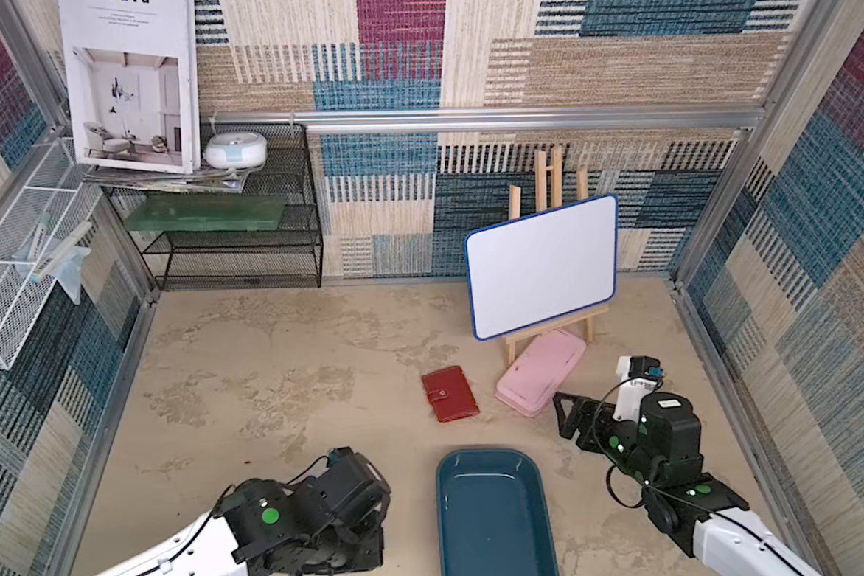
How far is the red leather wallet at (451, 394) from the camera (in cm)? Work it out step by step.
Endpoints: (440, 369), (462, 419)
Real size ≈ 10.5 cm
Size in pixels = sqrt((462 - 440)^2 + (419 - 369)^2) = 55 px
Focal length ≈ 560 px
Depth = focal length * real size / size in pixels = 560 * 10.5 / 55 = 106.9 cm
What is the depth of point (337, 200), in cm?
111.7
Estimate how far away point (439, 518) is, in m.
0.86
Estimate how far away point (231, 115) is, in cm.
95.1
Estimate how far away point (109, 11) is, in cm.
76.9
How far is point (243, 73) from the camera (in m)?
0.90
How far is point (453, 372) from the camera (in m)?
1.07
